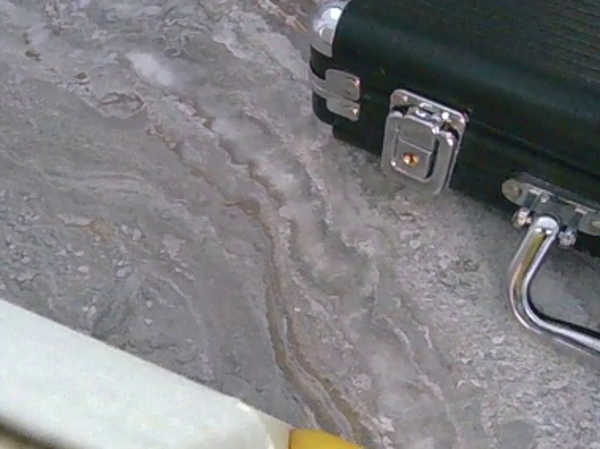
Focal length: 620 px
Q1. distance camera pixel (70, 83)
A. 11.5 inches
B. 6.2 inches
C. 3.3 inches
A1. A

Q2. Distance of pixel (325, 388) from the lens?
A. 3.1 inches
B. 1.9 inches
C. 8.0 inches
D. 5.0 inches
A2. C

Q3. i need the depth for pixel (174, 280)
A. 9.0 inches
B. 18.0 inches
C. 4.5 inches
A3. A

